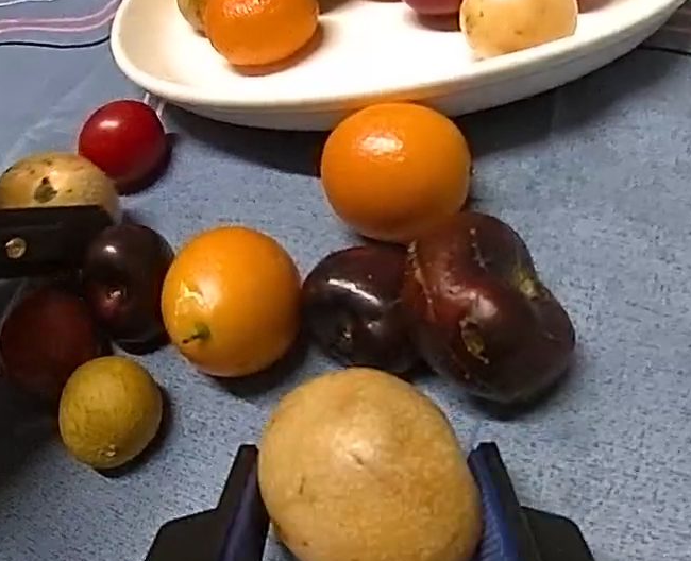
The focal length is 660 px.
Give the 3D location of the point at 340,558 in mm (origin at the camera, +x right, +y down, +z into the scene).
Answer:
(-1, 42, 94)

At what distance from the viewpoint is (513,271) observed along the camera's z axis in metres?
0.127

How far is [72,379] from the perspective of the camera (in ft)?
0.484

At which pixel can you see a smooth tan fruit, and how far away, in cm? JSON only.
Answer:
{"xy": [369, 480], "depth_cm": 9.3}

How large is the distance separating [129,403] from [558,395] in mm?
97

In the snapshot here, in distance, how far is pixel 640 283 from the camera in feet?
0.490

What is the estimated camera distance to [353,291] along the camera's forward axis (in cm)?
14.2

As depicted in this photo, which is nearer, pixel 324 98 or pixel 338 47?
pixel 324 98

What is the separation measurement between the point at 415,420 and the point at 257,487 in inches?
1.17

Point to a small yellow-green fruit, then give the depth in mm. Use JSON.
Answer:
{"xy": [110, 411], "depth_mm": 141}

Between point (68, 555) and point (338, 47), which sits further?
point (338, 47)

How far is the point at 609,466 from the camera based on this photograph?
122 millimetres

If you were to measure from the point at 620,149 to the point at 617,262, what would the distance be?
45mm

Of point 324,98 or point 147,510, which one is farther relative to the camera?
point 324,98

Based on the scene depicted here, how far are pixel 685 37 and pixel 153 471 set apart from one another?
8.97 inches

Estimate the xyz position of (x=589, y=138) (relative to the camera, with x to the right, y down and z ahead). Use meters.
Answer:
(0.073, -0.043, 0.185)

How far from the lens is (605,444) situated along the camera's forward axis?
0.410 ft

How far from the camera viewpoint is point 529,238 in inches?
6.57

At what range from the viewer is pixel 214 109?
19.5 centimetres
